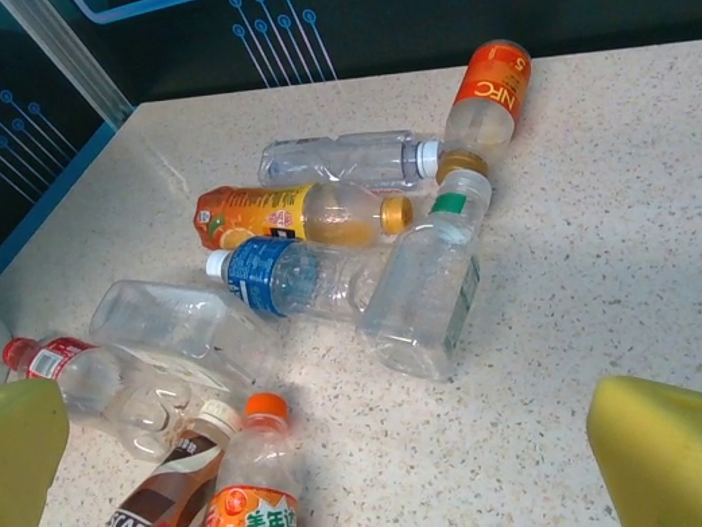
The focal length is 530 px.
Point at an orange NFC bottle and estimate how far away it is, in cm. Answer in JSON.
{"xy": [487, 105], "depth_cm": 44.7}
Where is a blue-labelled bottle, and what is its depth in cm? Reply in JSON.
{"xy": [280, 276], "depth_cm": 40.5}
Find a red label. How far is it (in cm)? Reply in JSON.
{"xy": [65, 348], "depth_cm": 44.7}
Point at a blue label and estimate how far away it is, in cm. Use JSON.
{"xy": [253, 258], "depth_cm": 42.1}
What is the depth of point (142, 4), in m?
0.72
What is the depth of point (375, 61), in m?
0.65
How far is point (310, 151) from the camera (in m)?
0.51
